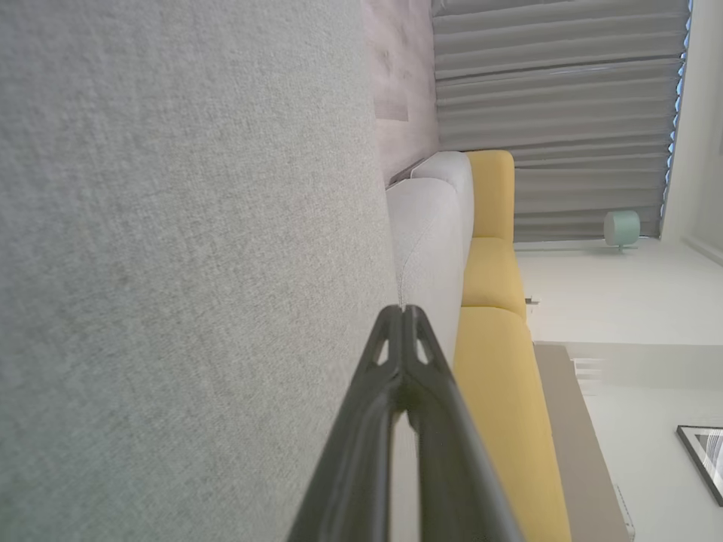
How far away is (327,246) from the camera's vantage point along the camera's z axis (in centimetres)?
25.7

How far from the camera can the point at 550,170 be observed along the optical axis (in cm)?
331.5

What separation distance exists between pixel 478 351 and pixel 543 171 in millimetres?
2668

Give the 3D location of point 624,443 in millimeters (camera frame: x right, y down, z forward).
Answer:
(1197, 789, 1506)

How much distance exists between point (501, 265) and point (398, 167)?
2.808 feet

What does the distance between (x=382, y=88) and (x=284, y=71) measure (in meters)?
1.673

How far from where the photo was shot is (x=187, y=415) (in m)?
0.146

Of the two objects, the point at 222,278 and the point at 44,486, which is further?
the point at 222,278

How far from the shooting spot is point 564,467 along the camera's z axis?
117.2 centimetres

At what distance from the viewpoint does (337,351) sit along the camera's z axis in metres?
0.262

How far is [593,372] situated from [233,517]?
212.9 cm

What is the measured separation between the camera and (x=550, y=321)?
2.080 metres

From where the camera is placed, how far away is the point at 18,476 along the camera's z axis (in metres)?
0.099

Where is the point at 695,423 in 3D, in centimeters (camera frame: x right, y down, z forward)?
(159.7, 73.1, 153.4)

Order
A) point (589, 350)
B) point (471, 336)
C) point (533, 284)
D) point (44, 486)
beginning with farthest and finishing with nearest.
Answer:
point (533, 284), point (589, 350), point (471, 336), point (44, 486)

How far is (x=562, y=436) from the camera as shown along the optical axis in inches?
50.99

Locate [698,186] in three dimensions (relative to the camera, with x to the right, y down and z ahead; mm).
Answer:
(2945, -755, 2897)

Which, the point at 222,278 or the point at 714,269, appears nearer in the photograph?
the point at 222,278

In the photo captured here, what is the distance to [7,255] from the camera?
0.326 feet

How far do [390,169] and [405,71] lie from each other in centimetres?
79.7

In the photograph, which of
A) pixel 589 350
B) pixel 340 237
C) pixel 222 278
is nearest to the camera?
pixel 222 278

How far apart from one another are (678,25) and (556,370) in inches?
121.22

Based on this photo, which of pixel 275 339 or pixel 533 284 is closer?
pixel 275 339
